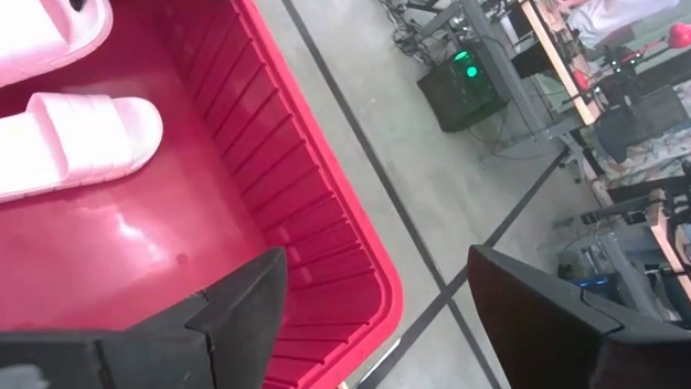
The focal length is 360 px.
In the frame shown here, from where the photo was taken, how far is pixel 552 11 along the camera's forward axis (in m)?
2.455

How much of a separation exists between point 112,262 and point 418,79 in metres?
2.749

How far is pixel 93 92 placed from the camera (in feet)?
1.511

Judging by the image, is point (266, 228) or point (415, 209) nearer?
point (266, 228)

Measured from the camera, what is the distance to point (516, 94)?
2476 millimetres

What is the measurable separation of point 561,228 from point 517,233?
836 mm

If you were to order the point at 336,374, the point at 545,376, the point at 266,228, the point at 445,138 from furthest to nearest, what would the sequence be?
1. the point at 445,138
2. the point at 266,228
3. the point at 336,374
4. the point at 545,376

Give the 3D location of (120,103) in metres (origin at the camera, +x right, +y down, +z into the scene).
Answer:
(-0.278, -0.113, 0.441)

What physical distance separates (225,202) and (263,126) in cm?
13.9

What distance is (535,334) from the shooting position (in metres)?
0.075

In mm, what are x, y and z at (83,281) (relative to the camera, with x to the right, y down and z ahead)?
(-293, 97, 395)

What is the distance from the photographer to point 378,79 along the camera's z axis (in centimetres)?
250.7

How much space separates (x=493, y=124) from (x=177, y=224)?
2943 mm

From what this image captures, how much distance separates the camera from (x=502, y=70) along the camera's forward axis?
8.050ft

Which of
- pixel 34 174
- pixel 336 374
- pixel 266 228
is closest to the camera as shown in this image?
pixel 336 374

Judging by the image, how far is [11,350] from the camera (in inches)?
1.40

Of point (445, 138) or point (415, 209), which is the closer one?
point (415, 209)

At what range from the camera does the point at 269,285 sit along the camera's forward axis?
0.087 meters

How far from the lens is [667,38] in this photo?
207.4cm

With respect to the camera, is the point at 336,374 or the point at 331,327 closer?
the point at 336,374

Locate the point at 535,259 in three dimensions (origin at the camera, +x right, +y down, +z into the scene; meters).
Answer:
(1.583, 0.537, 2.968)

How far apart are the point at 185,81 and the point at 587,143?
15.269 feet

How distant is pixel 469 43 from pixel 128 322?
2743 millimetres
